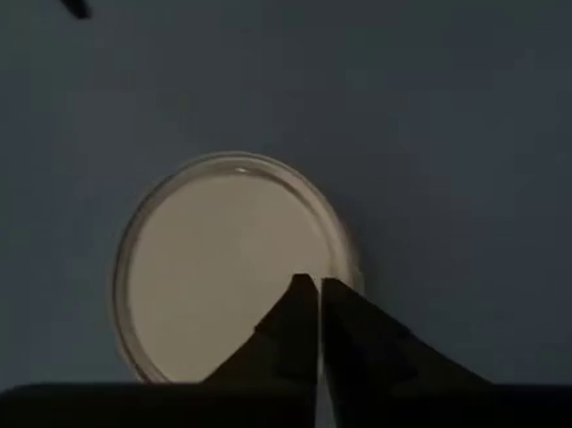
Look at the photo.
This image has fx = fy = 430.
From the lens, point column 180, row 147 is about 8in away.
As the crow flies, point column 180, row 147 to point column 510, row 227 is 5in.
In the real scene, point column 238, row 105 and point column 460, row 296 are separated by 5in, point to point.
